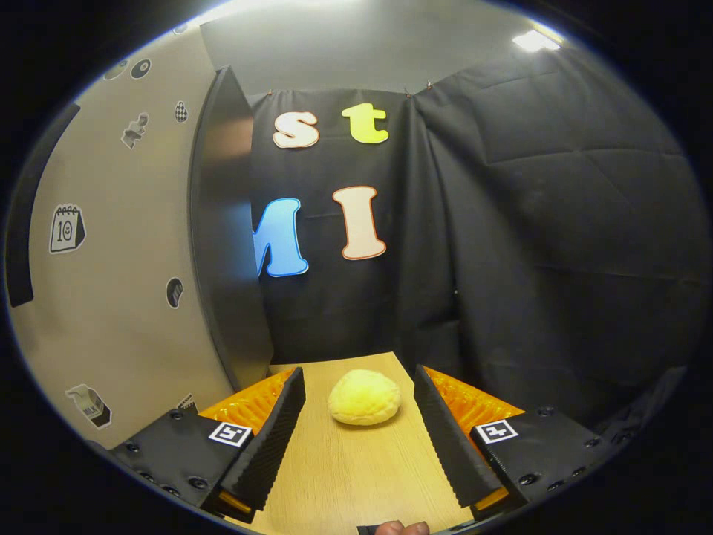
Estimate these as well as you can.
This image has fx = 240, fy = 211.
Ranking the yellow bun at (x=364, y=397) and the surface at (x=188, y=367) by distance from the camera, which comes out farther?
yellow bun at (x=364, y=397)
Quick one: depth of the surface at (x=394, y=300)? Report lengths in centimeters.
23.6
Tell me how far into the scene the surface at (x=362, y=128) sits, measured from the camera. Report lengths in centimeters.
22.4
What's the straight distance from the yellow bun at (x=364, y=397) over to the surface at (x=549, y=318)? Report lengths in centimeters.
15.3
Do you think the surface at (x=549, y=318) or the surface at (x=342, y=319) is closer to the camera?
surface at (x=549, y=318)
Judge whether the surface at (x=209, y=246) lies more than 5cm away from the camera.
Yep
